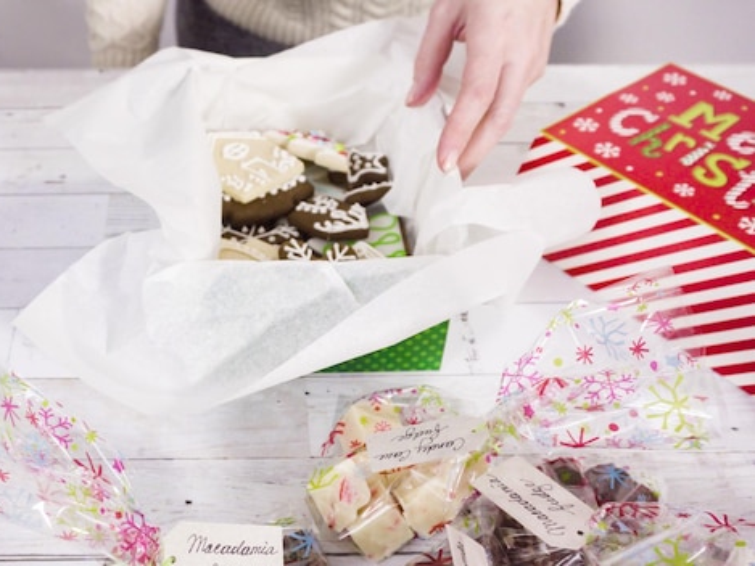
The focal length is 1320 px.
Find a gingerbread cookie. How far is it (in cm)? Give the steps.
Pixel: (253, 166)
Opposite edges: (213, 155), (301, 179)
Span in pixels = sqrt((301 - 213)^2 + (179 - 155)^2) = 91 px
Real span ≈ 7.0 cm
Distance from the camera = focal length * real span / span in pixels = 1320 * 7.0 / 91 = 101.5 cm
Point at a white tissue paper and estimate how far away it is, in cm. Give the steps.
Pixel: (276, 309)
Opposite edges: (20, 314), (580, 174)
Span in pixels = sqrt((580 - 20)^2 + (314 - 174)^2) = 577 px
Real span ≈ 37.8 cm
Distance from the camera = focal length * real span / span in pixels = 1320 * 37.8 / 577 = 86.5 cm
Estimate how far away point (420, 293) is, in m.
0.820
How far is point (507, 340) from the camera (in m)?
0.904
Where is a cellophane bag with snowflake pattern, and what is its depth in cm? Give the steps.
Pixel: (610, 380)
Opposite edges: (499, 389), (721, 378)
Span in pixels = sqrt((721 - 499)^2 + (389 - 378)^2) = 222 px
Real span ≈ 13.4 cm
Distance from the camera = focal length * real span / span in pixels = 1320 * 13.4 / 222 = 79.7 cm
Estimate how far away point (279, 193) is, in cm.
99.1
